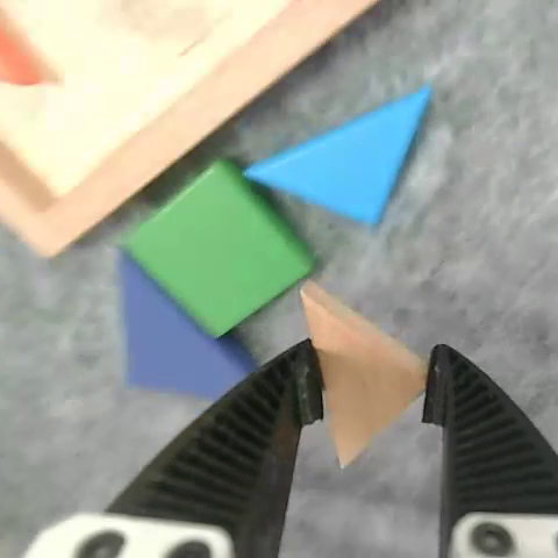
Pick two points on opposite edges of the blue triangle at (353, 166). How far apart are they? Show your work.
Real size ≈ 2.5 cm
Endpoints: (336, 128), (378, 220)
Size in the image = √((378 - 336)² + (220 - 128)²) = 101 px
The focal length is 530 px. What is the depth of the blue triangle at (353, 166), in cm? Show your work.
Distance = focal length · real size / size in the image = 530 · 2.5 / 101 = 13.1 cm
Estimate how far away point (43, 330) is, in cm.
16.8
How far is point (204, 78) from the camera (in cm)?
12.2
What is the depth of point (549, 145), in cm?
13.4
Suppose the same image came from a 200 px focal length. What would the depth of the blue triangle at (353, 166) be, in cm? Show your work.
Distance = focal length · real size / size in the image = 200 · 2.5 / 101 = 5.0 cm
